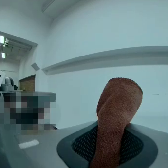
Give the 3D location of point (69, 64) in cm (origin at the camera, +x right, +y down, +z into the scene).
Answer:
(-26.2, -33.6, 133.0)

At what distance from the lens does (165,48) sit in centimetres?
37.6

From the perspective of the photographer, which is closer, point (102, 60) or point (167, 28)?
point (167, 28)

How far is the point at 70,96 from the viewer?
4.182ft

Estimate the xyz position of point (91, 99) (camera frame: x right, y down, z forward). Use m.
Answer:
(0.094, 0.207, 1.008)

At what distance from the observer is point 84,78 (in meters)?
1.103

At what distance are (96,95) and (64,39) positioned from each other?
3.616ft

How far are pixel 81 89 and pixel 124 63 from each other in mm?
701

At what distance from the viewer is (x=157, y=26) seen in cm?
37.3

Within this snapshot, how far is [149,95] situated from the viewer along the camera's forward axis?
541 mm

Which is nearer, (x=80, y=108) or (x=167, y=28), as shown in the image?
(x=167, y=28)

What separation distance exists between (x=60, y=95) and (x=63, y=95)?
0.318ft

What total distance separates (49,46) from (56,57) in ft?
1.792

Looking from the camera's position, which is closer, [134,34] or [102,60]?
[134,34]

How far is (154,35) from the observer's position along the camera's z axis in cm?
40.4

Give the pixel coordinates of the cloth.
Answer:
(117, 114)

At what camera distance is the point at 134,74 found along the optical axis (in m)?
0.655

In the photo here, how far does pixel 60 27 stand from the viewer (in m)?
1.444
